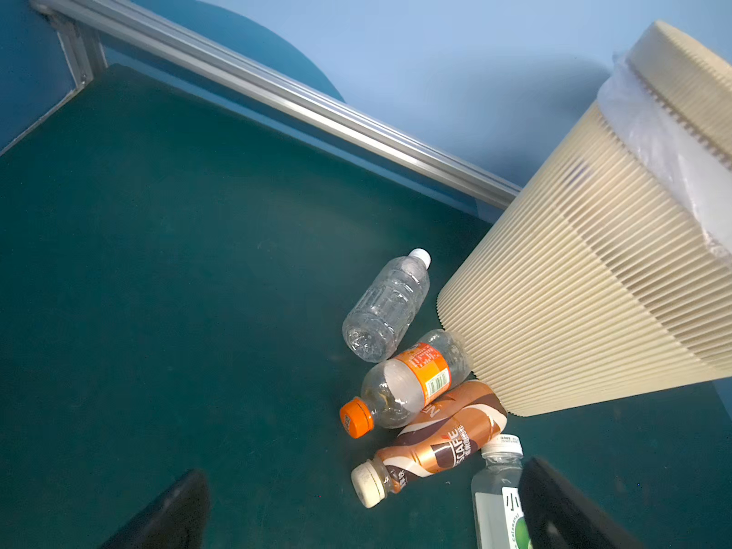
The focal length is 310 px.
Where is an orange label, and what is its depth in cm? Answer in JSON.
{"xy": [421, 359], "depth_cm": 30.6}
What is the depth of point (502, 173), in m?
0.49
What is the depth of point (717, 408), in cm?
55.1
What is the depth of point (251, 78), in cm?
38.5
